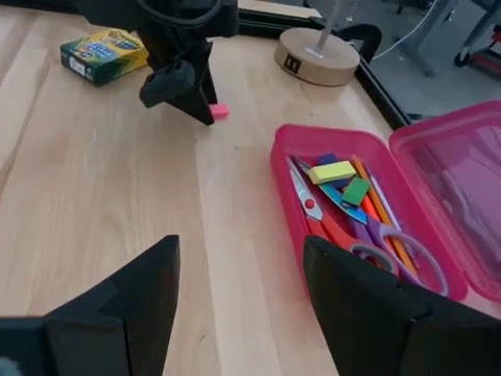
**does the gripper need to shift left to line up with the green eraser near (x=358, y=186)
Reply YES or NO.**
NO

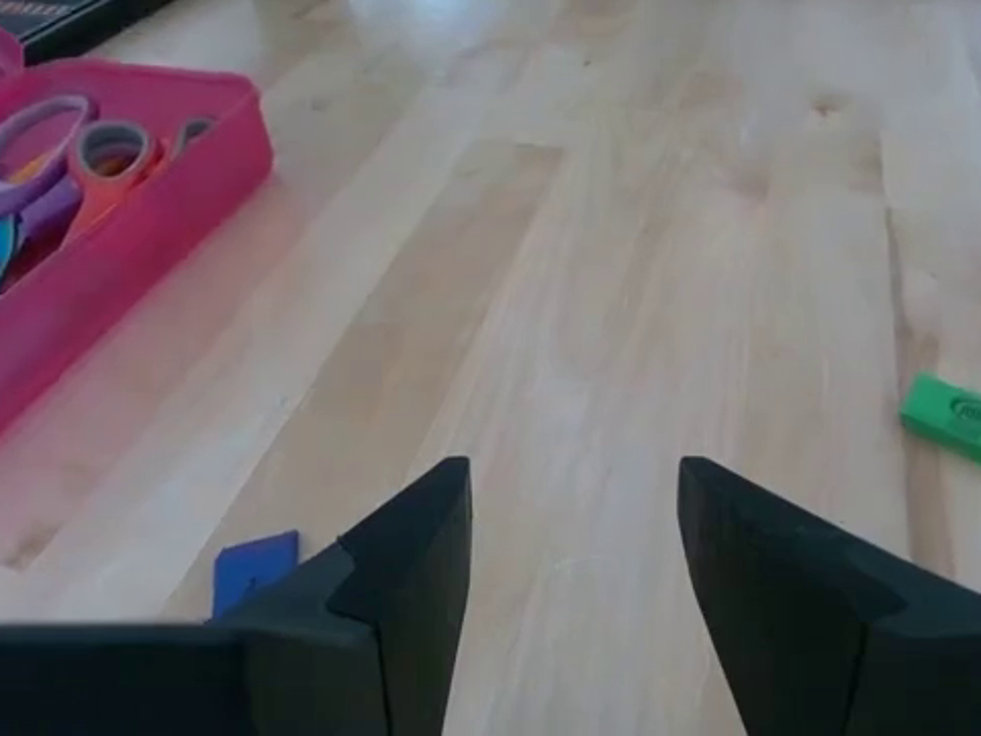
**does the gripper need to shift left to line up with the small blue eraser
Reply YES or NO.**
YES

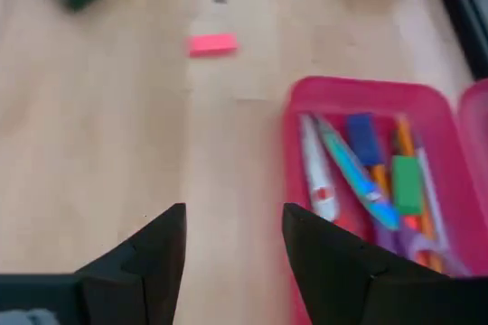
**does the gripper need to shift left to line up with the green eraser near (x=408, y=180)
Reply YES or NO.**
NO

